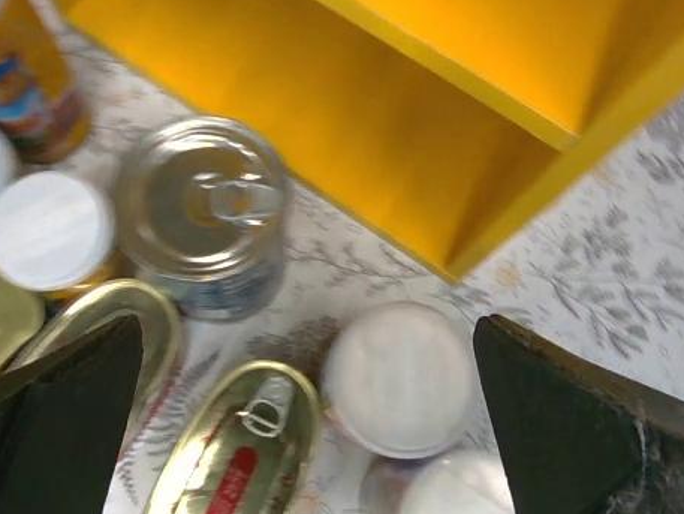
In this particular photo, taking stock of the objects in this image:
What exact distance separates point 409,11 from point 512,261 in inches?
8.76

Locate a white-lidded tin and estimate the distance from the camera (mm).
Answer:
(397,378), 250 mm

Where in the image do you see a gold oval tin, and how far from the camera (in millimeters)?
(220, 498), 304 millimeters

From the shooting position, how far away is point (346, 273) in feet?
1.27

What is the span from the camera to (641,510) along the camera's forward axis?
78 mm

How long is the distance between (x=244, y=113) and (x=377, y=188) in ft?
0.35

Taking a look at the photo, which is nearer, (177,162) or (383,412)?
(383,412)

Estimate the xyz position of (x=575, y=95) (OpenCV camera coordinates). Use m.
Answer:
(0.085, -0.059, 0.216)

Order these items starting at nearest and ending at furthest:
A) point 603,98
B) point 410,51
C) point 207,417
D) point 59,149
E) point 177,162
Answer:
point 603,98 < point 410,51 < point 177,162 < point 207,417 < point 59,149

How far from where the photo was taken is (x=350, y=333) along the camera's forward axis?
0.25 metres

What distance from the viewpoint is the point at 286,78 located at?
1.353 ft

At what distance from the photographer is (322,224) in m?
0.40

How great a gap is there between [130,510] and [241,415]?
0.303ft

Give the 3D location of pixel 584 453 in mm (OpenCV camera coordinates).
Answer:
(38, 31, 94)

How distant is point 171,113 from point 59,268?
0.516 ft

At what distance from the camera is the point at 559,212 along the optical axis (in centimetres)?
41.6

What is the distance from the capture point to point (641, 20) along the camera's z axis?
0.746 feet

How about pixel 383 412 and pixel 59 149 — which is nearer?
pixel 383 412

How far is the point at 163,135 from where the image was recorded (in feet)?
0.92
